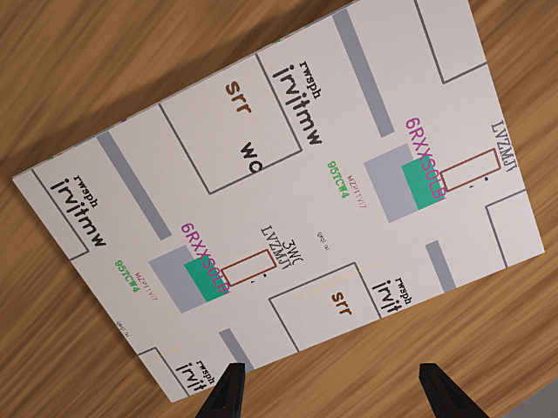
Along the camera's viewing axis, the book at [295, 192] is 22.7 cm out.
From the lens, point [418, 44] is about 20.3 cm away.
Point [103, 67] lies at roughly 22.0 cm from the camera.
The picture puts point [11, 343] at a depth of 27.4 cm.
